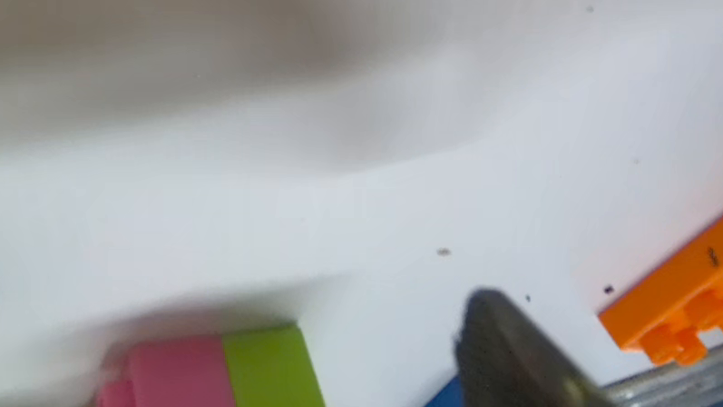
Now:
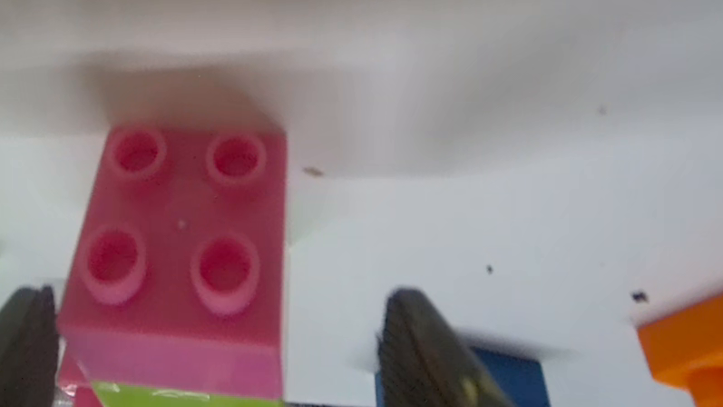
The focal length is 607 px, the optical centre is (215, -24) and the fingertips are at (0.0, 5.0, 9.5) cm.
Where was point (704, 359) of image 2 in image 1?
[652, 323]
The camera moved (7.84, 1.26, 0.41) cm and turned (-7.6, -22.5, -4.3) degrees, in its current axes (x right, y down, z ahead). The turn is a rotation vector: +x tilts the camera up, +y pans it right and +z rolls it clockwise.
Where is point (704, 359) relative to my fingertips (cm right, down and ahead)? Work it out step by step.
Same point in image 1: (652, 323)
Lens distortion: small
Corrected for the turn = (652, 323) rotated by (7.6, 22.5, 4.3) degrees = (1069, 412)
Disparity in x = 1069 − 704 = 365 px
Pixels from centre = 1069 − 215 = 854 px
Depth = (focal length × move right − pixels from centre × move ahead) ÷ disparity = (607 × 7.84 − 854 × 0.41) ÷ 365 = (4758.88 − 350.14) ÷ 365 = 4408.74 ÷ 365 = 12.1 cm
Right of the camera ≈ 9.8 cm
Down from the camera ≈ 7.2 cm
Offset = (right, down, depth) − fingertips = (9.8, 7.2, 12.1) − (0.0, 5.0, 9.5) = (9.8, 2.2, 2.6) cm
Would closing now pinch that exact spot? no
